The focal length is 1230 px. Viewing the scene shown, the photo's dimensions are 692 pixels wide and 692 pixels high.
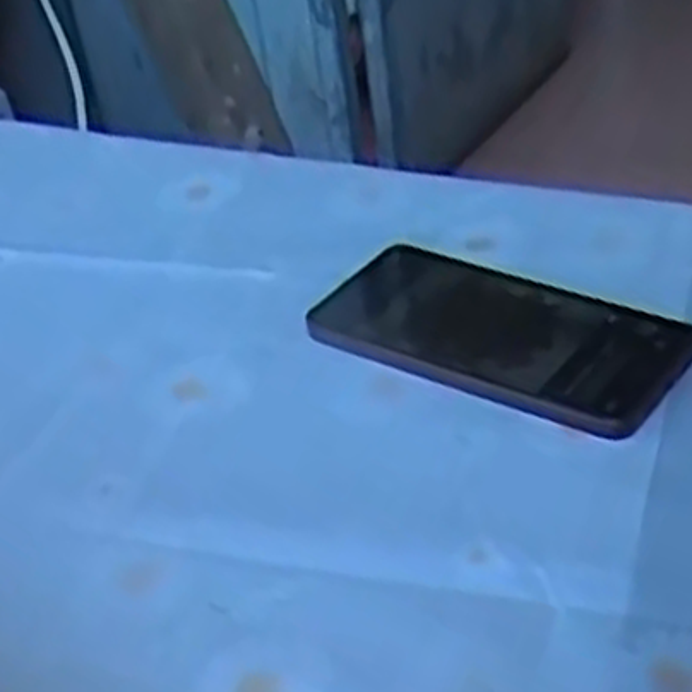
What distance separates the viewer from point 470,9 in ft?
5.222

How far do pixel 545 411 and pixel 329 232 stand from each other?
184mm

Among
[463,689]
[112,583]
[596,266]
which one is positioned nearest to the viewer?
[463,689]

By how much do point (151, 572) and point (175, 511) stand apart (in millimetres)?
32

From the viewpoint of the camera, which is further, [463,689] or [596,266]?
[596,266]

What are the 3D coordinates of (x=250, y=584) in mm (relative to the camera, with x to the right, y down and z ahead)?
(-34, 87, 446)

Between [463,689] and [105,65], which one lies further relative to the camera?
[105,65]

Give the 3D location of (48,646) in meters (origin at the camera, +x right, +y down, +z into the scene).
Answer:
(-0.102, 0.104, 0.430)

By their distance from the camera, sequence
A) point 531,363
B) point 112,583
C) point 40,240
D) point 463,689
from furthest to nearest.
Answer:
point 40,240
point 531,363
point 112,583
point 463,689

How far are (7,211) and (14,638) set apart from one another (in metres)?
0.330

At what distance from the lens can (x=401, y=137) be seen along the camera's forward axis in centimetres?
159.5

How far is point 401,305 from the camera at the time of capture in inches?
22.84

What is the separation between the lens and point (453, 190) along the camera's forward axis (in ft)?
2.168

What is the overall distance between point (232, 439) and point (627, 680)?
20.3 centimetres

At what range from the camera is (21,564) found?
0.467m

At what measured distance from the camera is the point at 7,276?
649 mm

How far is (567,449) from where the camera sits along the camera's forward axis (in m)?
0.484

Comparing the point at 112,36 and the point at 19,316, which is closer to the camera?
the point at 19,316

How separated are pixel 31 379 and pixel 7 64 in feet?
3.672

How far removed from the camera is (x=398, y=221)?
63.7 centimetres

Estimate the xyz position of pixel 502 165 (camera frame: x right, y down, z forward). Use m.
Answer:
(0.242, -0.276, 1.918)

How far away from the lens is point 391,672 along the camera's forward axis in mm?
401

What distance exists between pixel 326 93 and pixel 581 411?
1.087m
